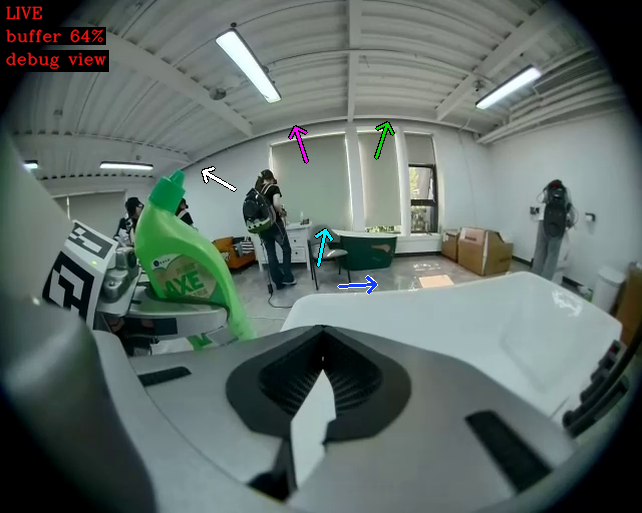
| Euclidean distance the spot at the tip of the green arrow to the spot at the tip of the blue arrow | 3.0 meters |
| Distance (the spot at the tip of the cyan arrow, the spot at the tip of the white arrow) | 3.5 meters |
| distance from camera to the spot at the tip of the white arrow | 2.9 meters |
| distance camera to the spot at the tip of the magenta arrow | 2.4 meters |
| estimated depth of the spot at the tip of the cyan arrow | 2.1 meters |
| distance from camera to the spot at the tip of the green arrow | 2.2 meters |
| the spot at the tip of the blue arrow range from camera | 1.9 meters |
